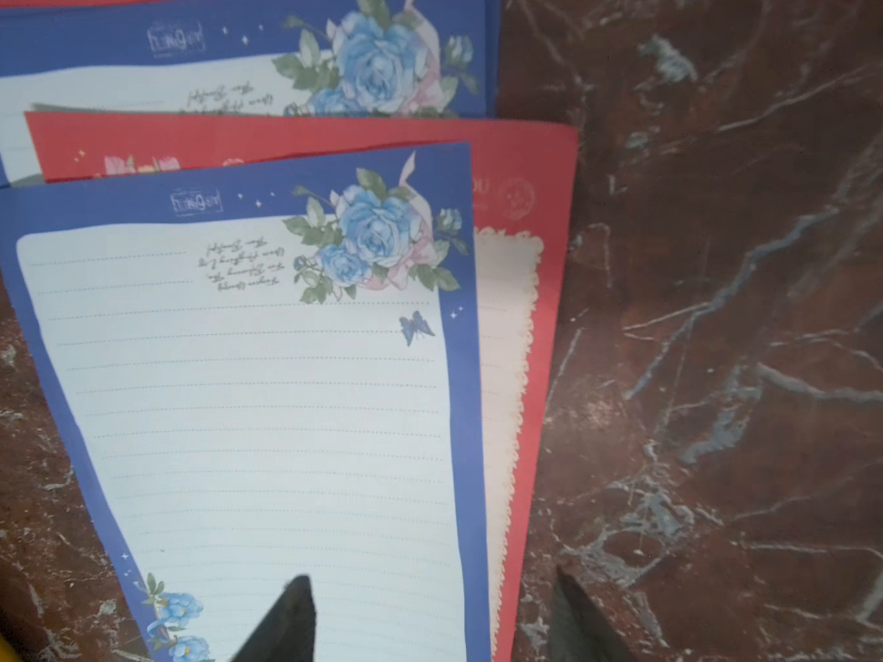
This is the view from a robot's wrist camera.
gripper-frame in-plane gripper move to the blue-bordered sheet at pixel (x=247, y=307): 65 mm left, then 32 mm up.
the red-scalloped sheet at pixel (x=520, y=152) forward distance from tips along the approach axis: 66 mm.
end effector to the blue-bordered sheet at pixel (x=247, y=307) axial: 80 mm.
the red-scalloped sheet at pixel (x=520, y=152) side-to-side offset from the fingertips: 24 mm right.
Own-frame vertical TCP shift toward the red-scalloped sheet at pixel (x=520, y=152): Up.
